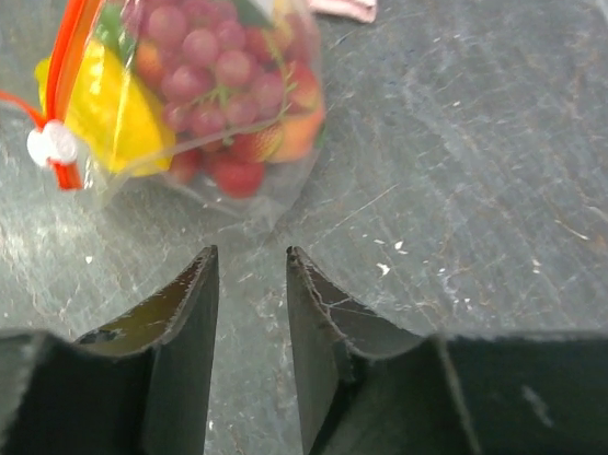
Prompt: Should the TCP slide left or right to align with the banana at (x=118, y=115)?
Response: Left.

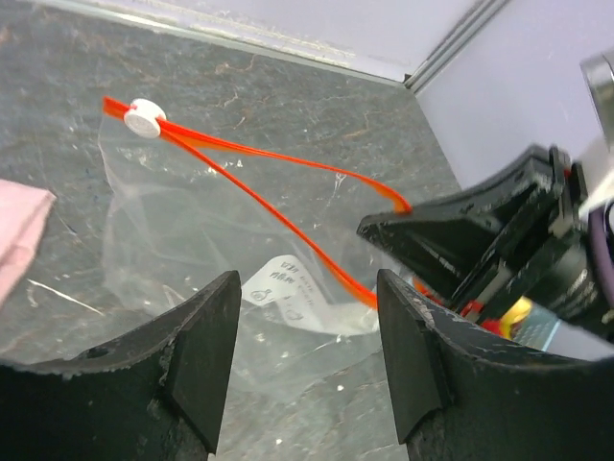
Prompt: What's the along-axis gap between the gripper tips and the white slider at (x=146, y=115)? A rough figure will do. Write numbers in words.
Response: Six centimetres.

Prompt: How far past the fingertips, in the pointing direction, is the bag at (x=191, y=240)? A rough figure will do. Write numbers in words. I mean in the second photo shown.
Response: Nineteen centimetres.

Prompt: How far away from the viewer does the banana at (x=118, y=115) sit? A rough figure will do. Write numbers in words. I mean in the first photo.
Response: Twenty-three centimetres.

